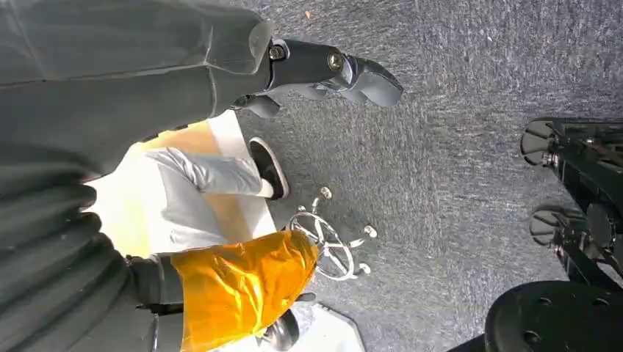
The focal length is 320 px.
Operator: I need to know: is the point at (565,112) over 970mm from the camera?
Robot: no
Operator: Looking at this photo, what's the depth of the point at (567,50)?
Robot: about 553mm
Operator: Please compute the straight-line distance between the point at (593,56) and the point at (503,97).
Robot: about 154mm
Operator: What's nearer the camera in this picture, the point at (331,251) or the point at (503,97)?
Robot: the point at (503,97)
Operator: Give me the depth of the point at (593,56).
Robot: about 534mm
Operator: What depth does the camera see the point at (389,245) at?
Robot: about 1170mm
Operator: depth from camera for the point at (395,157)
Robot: about 941mm
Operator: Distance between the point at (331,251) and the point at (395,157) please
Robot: about 625mm
